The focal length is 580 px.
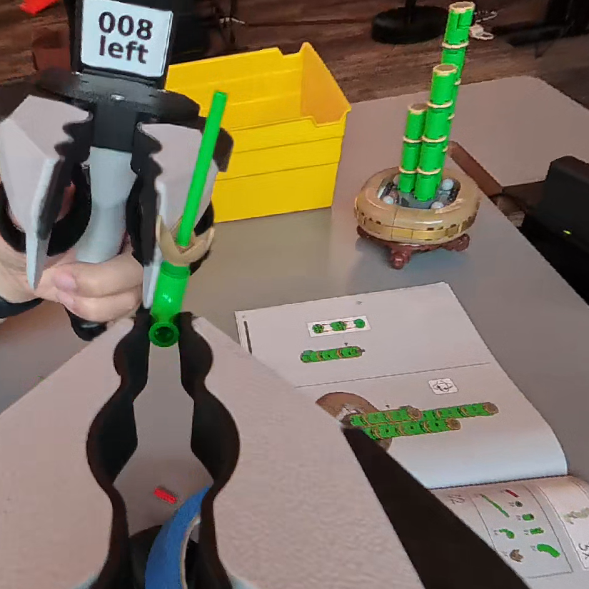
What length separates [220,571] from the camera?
6.8 centimetres

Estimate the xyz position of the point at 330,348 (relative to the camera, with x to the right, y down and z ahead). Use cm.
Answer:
(2.2, 4.5, 46.0)

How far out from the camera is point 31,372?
43.5cm

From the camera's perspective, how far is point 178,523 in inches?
10.13

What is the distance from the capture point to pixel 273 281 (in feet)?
1.744

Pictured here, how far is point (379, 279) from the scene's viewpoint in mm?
531

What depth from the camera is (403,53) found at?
10.569 feet

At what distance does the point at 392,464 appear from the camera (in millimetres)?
91

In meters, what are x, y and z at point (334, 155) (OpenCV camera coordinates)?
(0.029, -0.126, 0.591)

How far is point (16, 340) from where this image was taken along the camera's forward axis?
46.7 centimetres

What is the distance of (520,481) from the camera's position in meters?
0.360
